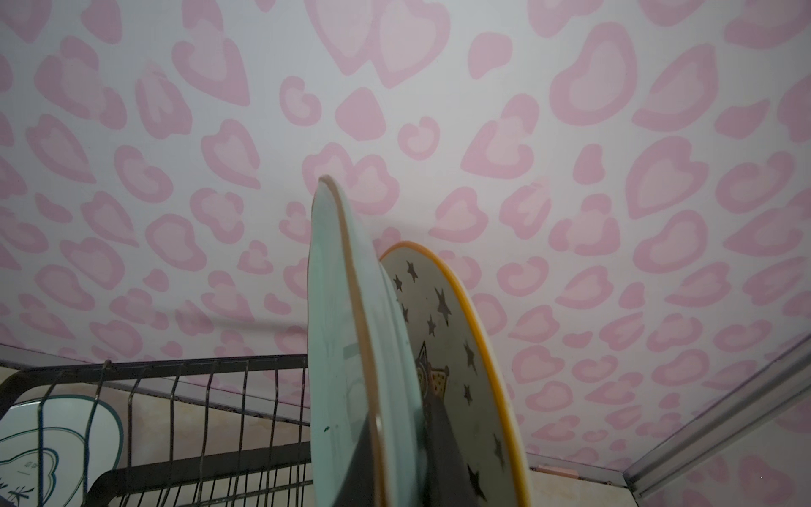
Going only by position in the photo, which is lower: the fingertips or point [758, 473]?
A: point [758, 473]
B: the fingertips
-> A
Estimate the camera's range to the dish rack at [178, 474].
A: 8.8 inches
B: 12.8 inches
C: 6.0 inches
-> B
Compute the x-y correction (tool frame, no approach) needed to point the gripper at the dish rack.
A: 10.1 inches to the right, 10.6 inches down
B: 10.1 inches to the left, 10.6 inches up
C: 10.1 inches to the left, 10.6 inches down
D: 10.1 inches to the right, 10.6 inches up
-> C
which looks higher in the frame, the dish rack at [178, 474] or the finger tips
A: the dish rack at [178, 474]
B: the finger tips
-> B
